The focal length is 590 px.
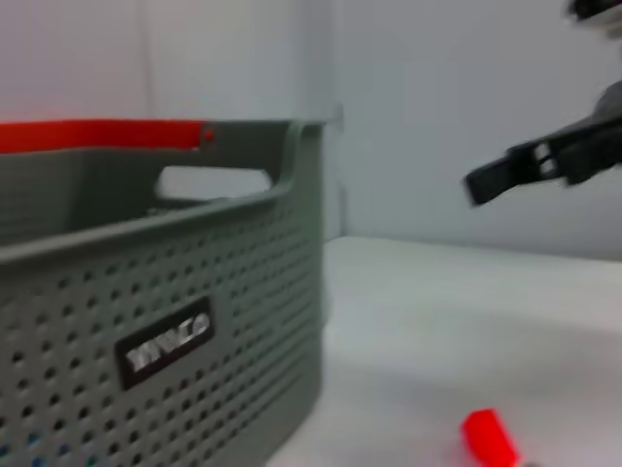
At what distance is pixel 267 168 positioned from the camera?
43.1cm

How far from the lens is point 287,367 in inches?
13.80

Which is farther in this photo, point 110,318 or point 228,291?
point 228,291

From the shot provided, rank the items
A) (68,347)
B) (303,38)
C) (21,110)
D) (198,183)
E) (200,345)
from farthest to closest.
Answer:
(303,38) > (198,183) > (21,110) > (200,345) > (68,347)

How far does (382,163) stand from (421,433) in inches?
22.89

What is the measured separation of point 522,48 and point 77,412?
743 mm

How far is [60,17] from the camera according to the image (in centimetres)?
49.0

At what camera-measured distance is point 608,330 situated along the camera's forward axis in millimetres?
529

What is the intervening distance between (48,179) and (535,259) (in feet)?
1.941

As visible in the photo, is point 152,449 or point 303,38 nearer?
point 152,449

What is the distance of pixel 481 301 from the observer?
2.028 feet

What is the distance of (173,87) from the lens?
1.988ft

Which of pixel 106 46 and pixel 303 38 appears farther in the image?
pixel 303 38

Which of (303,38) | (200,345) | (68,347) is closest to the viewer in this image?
(68,347)

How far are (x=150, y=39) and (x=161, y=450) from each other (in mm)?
433

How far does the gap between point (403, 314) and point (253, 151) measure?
0.246 metres

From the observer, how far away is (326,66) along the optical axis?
0.866 m

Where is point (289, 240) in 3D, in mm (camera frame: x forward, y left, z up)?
(342, 9, -2)

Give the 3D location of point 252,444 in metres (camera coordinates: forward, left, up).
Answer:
(0.321, 0.028, -0.111)

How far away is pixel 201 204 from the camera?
1.548 feet

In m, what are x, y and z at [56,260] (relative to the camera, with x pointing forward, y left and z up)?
(0.205, 0.085, -0.008)

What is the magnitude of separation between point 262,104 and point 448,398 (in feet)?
1.491

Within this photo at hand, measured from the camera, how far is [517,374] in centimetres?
45.0
